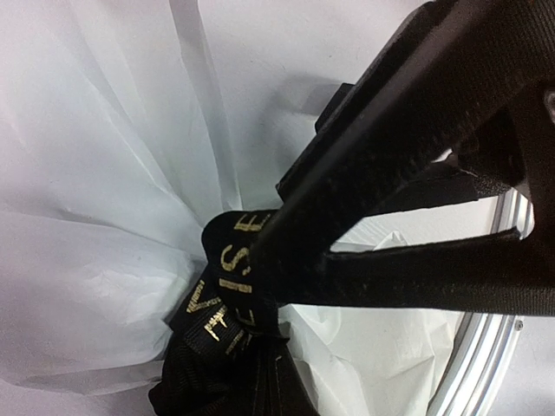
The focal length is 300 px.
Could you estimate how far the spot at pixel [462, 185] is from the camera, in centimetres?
8.7cm from the camera.

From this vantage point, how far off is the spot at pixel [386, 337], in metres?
Somewhere near 0.129m.

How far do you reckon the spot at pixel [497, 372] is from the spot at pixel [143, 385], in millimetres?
My estimate is 300mm.

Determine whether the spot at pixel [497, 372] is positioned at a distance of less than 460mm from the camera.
yes

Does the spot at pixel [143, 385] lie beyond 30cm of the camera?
no

